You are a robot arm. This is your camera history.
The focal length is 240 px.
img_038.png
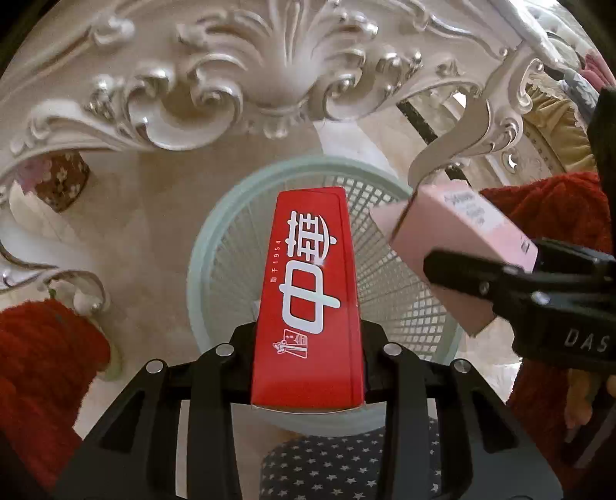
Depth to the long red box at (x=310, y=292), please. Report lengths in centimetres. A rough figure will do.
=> 8 centimetres
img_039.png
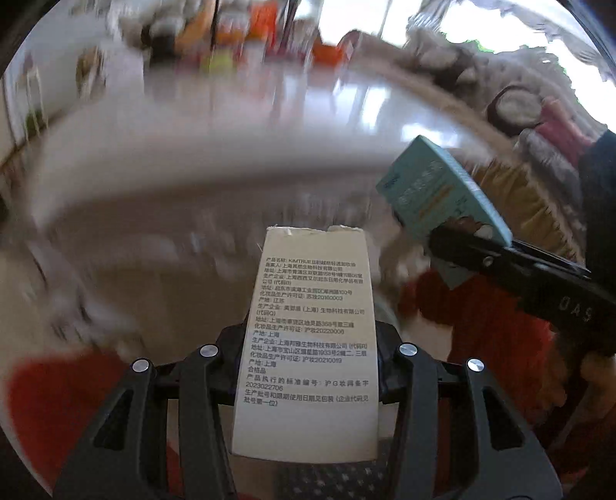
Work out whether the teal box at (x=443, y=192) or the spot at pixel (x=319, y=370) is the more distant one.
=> the teal box at (x=443, y=192)
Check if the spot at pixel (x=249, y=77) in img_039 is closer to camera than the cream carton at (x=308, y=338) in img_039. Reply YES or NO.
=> NO
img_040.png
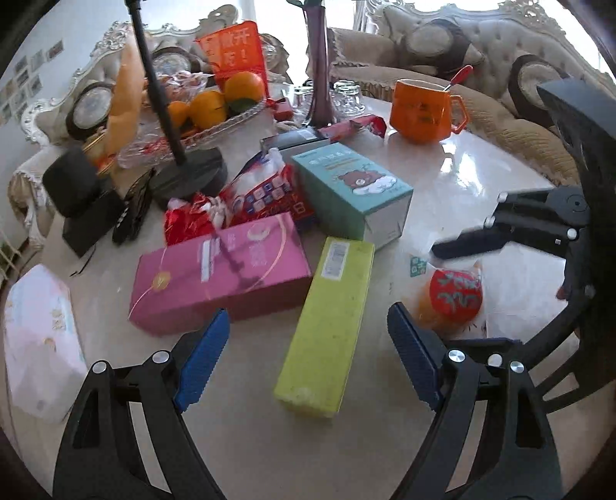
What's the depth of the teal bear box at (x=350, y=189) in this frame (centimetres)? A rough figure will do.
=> 14 centimetres
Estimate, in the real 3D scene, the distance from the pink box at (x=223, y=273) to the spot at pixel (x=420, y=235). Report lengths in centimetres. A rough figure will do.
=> 15 centimetres
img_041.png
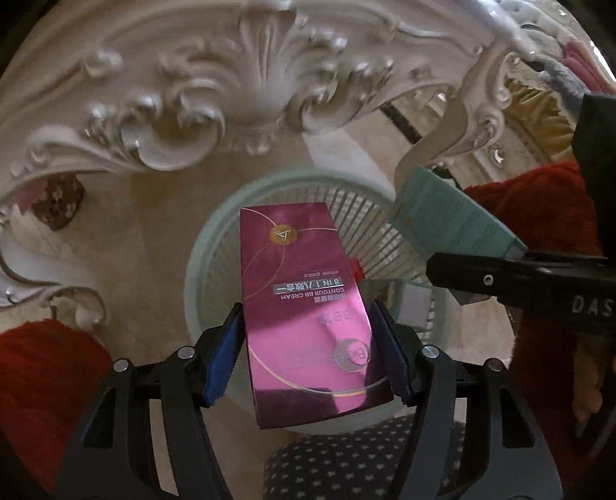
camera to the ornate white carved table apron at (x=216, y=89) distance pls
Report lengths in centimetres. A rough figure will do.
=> 12 centimetres
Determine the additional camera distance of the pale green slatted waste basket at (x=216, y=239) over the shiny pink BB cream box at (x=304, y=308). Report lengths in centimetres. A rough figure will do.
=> 10 centimetres
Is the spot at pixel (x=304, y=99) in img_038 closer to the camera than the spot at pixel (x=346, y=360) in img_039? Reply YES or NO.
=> NO
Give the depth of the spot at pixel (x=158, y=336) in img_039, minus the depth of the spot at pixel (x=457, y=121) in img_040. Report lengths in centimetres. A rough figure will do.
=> -13 centimetres
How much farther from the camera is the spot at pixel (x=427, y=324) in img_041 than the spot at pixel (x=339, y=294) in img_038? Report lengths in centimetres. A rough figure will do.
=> 13 centimetres
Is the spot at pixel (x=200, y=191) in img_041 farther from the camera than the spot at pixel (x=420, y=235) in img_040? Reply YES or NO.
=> YES
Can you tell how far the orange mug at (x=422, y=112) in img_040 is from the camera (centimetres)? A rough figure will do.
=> 24 centimetres
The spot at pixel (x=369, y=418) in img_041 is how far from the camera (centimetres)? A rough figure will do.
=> 15 centimetres
